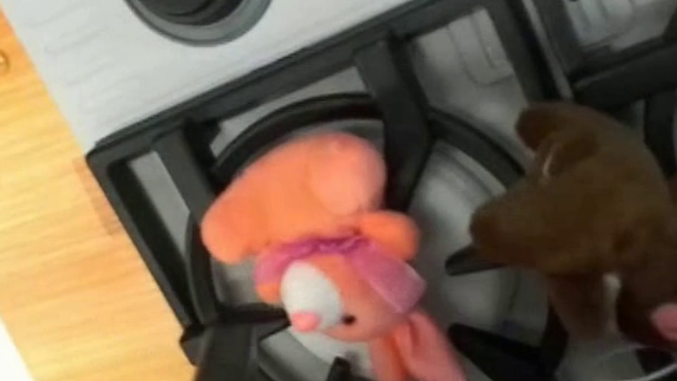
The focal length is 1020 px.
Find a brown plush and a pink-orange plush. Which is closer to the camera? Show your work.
Brown plush: at (612, 220), depth ~ 22.7 cm
Pink-orange plush: at (342, 262), depth ~ 26.7 cm
Compare the depths: 22.7 < 26.7
Closer: brown plush
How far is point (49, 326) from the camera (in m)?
0.37
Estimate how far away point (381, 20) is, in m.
0.27
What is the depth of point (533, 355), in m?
0.29
